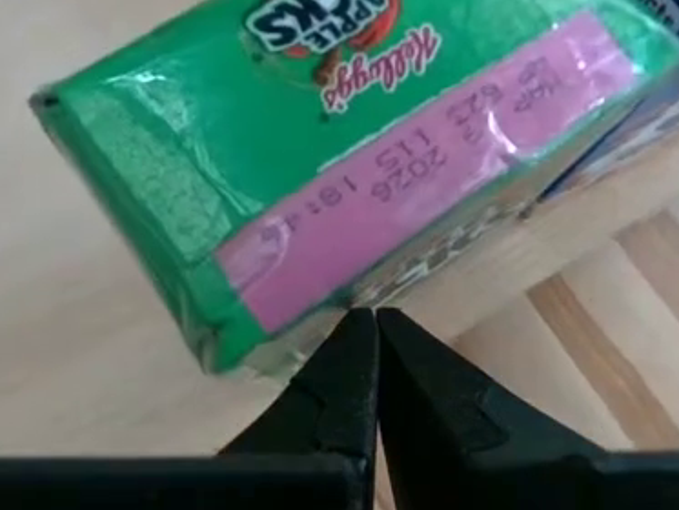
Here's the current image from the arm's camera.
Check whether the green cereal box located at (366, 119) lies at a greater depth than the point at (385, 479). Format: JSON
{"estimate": false}
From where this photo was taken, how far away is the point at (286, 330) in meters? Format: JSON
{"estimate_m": 0.074}
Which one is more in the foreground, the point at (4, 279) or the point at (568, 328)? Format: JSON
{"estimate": "point at (4, 279)"}
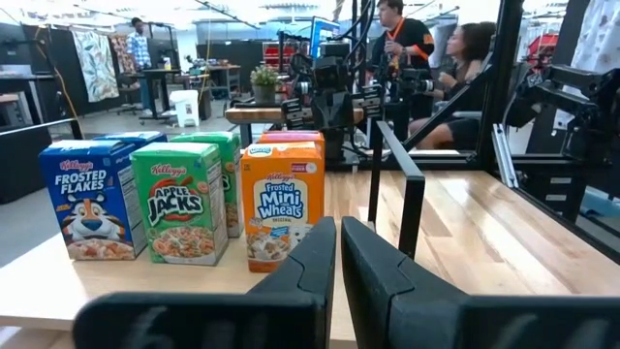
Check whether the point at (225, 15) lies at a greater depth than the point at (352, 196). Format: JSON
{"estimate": true}
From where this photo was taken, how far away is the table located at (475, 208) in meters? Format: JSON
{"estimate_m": 0.547}
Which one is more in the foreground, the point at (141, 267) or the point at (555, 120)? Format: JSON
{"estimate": "point at (141, 267)"}
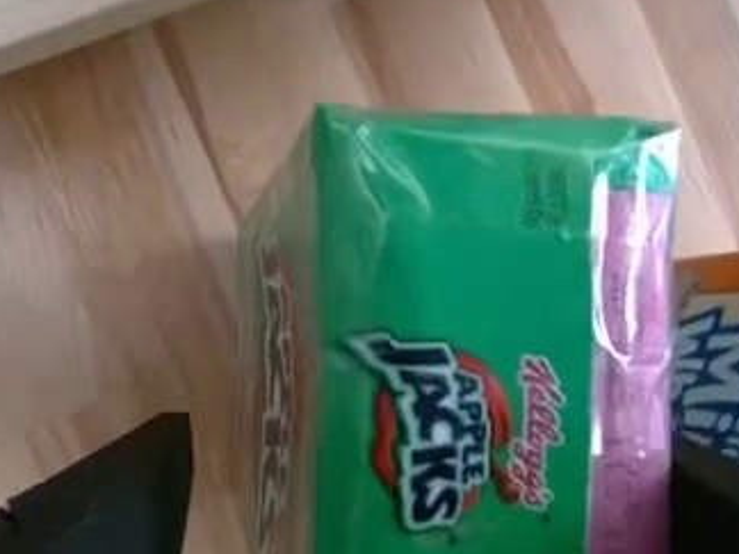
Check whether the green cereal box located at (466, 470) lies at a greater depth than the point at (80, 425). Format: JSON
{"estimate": false}
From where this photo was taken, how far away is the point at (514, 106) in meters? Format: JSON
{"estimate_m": 0.214}
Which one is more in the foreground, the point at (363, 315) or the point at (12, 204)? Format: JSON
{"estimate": "point at (363, 315)"}
